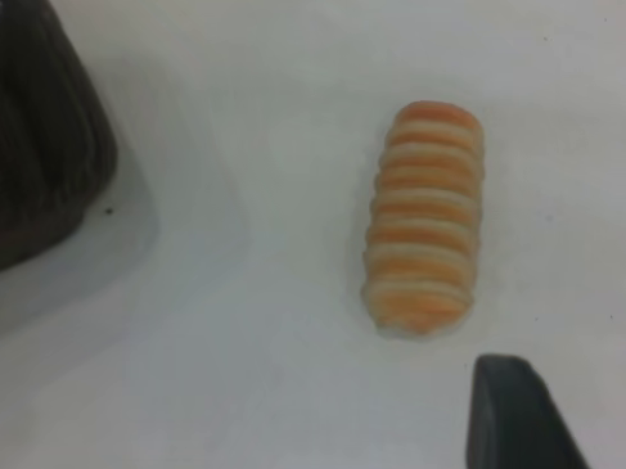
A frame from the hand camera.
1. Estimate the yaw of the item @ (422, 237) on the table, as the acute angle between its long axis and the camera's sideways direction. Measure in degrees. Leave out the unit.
81
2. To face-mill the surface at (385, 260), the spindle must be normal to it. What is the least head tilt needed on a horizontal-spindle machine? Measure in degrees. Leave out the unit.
61
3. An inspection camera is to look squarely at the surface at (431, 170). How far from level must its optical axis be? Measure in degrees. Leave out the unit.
89
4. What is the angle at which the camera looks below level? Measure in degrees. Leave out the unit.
64
